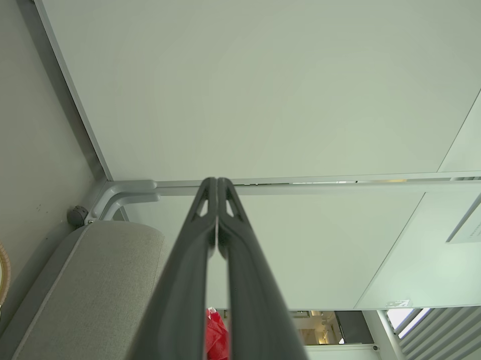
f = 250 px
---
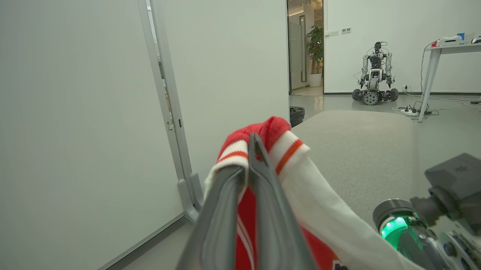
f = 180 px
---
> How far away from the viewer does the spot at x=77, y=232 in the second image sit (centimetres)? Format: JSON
{"value_cm": 55.5}
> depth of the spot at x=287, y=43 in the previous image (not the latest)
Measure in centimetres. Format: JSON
{"value_cm": 60.9}
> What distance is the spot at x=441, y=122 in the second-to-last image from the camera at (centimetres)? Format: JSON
{"value_cm": 77.2}
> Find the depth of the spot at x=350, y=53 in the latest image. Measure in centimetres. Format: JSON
{"value_cm": 335.8}
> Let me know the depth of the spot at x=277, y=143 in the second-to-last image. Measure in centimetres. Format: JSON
{"value_cm": 80.0}
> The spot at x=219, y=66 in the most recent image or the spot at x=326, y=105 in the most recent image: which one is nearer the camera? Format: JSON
{"value": "spot at x=219, y=66 in the most recent image"}
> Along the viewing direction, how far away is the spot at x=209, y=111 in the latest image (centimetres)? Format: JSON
{"value_cm": 90.3}
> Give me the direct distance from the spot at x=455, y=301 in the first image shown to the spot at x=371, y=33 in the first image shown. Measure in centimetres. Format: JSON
{"value_cm": 167.3}
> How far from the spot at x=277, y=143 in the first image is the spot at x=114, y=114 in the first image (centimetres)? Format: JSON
{"value_cm": 51.7}
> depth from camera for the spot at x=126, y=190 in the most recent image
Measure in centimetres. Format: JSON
{"value_cm": 65.7}
